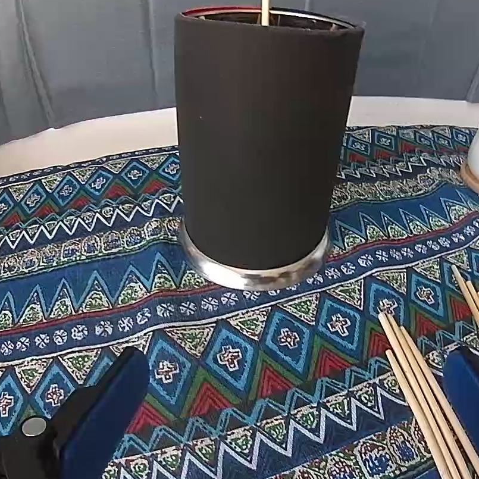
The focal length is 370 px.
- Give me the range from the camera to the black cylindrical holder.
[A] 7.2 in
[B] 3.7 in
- A
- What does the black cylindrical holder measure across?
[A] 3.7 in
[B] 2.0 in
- A
